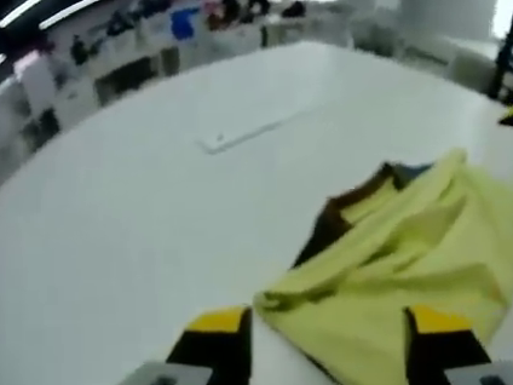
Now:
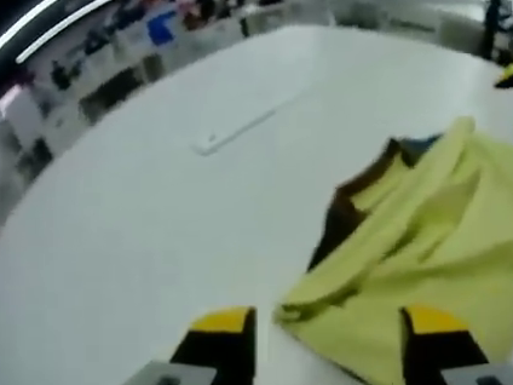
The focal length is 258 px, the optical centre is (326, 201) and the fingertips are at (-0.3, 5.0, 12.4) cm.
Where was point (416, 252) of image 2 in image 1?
[393, 264]
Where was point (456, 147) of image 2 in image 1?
[445, 175]
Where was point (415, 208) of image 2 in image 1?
[396, 225]
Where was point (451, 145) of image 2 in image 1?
[441, 174]
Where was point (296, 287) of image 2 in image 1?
[279, 280]
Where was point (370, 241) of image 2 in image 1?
[353, 249]
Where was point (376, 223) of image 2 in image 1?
[361, 234]
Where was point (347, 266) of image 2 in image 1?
[328, 268]
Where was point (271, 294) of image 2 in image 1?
[256, 286]
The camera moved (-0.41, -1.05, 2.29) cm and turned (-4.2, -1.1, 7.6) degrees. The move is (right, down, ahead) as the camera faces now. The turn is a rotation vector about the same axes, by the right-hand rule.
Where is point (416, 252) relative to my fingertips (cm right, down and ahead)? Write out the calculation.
Match in image 1: (393, 264)
Lens distortion: small
Without the rotation = (393, 264) rotated by (4.2, 1.1, -7.6) degrees = (404, 235)
Parallax in y = 235 − 252 = -17 px
Pixels from centre = 235 − 201 = 34 px
Depth = (focal length × move down − pixels from centre × move ahead) ÷ parallax = (258 × (-1.05) − 34 × 2.29) ÷ (-17) = (-270.9 − 77.86) ÷ (-17) = -348.76 ÷ (-17) = 20.5 cm
Right of the camera ≈ 7.7 cm
Down from the camera ≈ 4.3 cm
Offset = (right, down, depth) − fingertips = (7.7, 4.3, 20.5) − (-0.3, 5.0, 12.4) = (8.0, -0.7, 8.1) cm
Would the fingertips close on that exact spot? no
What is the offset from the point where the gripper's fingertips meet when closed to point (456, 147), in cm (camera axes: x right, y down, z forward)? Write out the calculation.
Match in image 1: (445, 175)
Lens distortion: too large to triangulate
Depth by eye ≈ 28.5 cm
Right of the camera ≈ 16.2 cm
Down from the camera ≈ -6.7 cm
Offset = (right, down, depth) − fingertips = (16.2, -6.7, 28.5) − (-0.3, 5.0, 12.4) = (16.5, -11.7, 16.1) cm
Would the fingertips close on that exact spot? no
